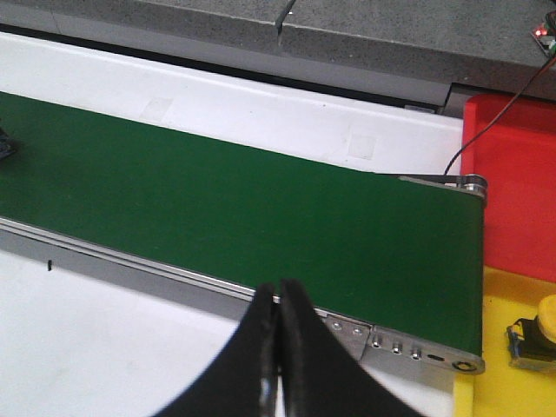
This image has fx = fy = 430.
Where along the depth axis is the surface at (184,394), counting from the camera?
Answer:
Close to 6.7 centimeters.
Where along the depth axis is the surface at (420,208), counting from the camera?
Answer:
Close to 37.9 centimeters.
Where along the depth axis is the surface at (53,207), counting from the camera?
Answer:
Close to 38.3 centimeters.
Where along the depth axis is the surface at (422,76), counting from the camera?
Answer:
Close to 51.9 centimeters.
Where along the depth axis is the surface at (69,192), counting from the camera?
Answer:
Close to 39.4 centimeters.
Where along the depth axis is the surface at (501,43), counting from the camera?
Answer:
Close to 49.7 centimeters.
